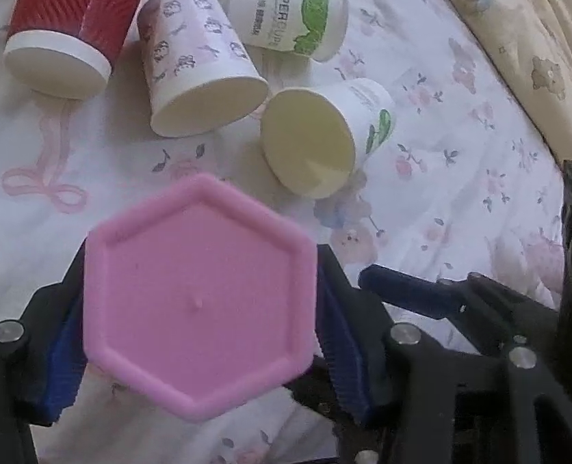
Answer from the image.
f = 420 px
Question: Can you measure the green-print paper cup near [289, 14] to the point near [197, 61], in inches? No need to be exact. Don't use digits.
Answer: Four inches.

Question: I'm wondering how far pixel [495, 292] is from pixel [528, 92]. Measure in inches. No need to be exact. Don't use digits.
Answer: Sixteen inches.

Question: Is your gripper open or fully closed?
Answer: My gripper is not fully closed; its fingers are apart, on either side of a pink hexagonal object.

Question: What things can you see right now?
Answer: I can see a pink hexagonal object, several patterned paper cups, a white printed cloth and parts of my dark gripper.

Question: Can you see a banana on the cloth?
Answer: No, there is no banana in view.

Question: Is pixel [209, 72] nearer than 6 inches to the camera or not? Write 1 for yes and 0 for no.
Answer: 0

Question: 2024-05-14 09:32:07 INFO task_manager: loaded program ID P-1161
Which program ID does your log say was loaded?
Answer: P-1161

